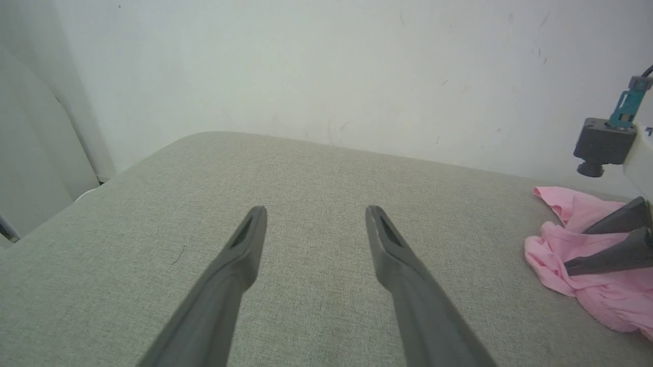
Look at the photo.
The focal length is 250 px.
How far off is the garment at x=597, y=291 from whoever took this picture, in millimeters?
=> Depth: 201 millimeters.
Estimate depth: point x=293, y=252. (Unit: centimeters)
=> It's about 24.4 centimeters away.
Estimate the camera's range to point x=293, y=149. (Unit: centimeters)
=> That's 45.9 centimeters.
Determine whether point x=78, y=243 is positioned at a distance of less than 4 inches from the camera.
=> no
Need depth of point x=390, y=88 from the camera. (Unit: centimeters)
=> 56.0 centimeters, roughly.
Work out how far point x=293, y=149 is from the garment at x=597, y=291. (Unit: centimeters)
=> Just about 42.7 centimeters.
